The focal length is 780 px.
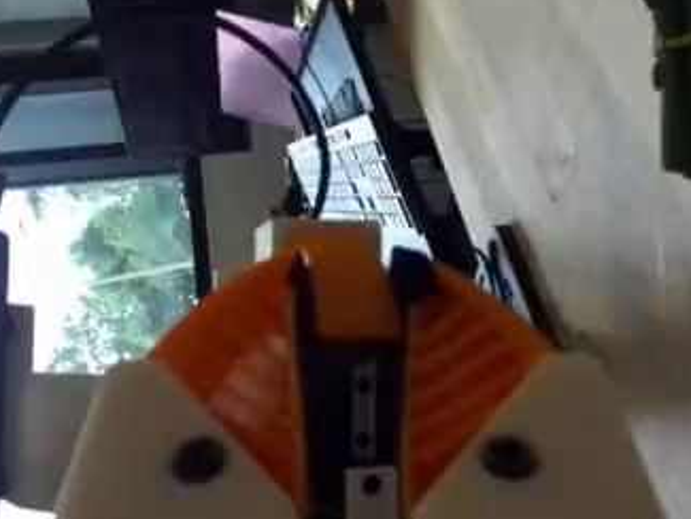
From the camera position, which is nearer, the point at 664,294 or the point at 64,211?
the point at 664,294

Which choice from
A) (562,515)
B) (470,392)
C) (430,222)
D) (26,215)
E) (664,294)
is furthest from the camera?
(26,215)

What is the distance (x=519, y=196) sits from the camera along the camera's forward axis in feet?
1.615

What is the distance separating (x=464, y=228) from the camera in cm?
67.1

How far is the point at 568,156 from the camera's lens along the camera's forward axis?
0.418 m

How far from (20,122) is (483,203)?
3723 mm

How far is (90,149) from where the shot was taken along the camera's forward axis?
3.828 meters

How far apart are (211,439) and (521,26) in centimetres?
40.3

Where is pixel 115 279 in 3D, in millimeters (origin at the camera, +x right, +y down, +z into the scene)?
(-1070, 95, 3615)

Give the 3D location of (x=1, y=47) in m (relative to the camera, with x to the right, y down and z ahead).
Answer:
(-1.604, -0.986, 3.605)

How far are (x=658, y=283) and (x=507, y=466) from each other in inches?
10.08

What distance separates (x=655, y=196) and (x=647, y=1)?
0.289 feet

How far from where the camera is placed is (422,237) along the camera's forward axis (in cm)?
73.7

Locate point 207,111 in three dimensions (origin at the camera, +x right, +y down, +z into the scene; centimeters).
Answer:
(-41.1, -43.9, 230.7)

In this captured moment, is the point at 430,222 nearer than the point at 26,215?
Yes

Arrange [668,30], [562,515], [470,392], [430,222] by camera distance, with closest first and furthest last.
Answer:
[562,515] < [470,392] < [668,30] < [430,222]

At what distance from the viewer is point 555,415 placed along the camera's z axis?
4.82 inches

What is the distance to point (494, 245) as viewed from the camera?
523 mm

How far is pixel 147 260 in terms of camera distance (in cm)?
367.2

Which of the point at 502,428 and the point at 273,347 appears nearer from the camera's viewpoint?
the point at 502,428

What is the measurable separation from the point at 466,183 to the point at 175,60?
5.705 feet

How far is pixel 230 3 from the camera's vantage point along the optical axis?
2.190 m

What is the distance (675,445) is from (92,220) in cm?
367.2
